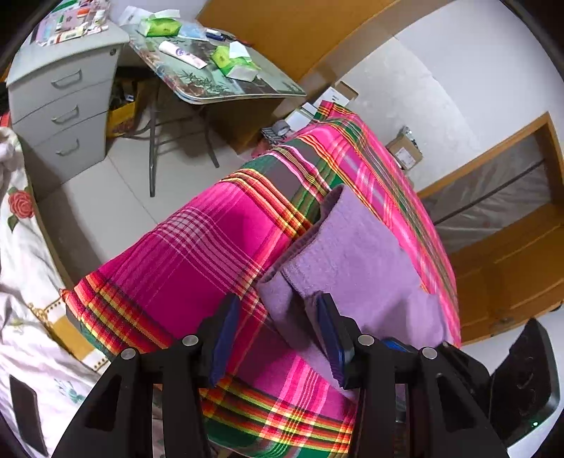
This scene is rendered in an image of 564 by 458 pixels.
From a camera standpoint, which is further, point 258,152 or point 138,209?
point 258,152

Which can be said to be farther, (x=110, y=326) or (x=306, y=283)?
(x=306, y=283)

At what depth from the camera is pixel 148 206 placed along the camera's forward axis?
77.1 centimetres

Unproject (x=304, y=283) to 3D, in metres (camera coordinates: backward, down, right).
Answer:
(-0.139, 0.027, 0.015)

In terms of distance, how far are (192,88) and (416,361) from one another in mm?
544

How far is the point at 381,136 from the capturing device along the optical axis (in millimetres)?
1230

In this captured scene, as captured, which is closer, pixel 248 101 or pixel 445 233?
pixel 248 101

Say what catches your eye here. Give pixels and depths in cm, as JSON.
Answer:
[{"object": "purple garment", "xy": [355, 260], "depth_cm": 16.7}, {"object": "pink plaid cloth", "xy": [197, 268], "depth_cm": 12.1}]

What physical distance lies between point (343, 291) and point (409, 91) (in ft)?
4.901

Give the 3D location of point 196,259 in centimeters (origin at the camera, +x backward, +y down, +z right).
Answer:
(-12.3, 1.1, -5.1)

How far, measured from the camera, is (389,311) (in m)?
0.200

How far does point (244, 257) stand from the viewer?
0.144 m

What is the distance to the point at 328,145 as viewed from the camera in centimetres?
30.0

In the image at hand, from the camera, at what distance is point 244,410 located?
10.1cm

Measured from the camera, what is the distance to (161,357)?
0.067 m

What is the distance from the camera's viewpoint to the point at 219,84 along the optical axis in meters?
0.423

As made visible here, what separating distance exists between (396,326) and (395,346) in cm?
7.9

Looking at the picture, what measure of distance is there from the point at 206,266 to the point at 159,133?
1.109m
